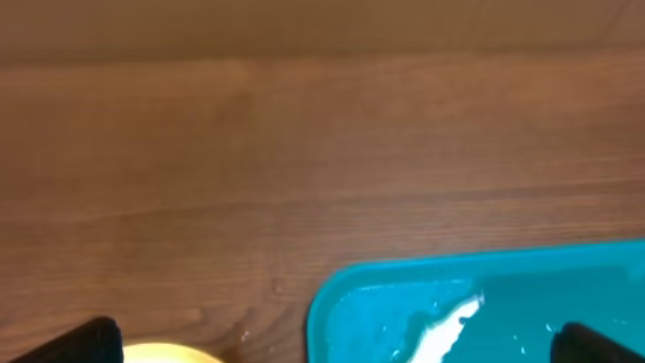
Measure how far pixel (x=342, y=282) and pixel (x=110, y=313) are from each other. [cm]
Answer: 18 cm
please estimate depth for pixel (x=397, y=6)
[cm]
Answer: 41 cm
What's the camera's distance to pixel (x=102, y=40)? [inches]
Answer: 17 in
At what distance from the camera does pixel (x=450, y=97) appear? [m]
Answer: 0.44 m
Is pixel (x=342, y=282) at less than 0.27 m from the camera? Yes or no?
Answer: no
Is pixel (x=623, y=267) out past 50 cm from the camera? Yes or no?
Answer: no
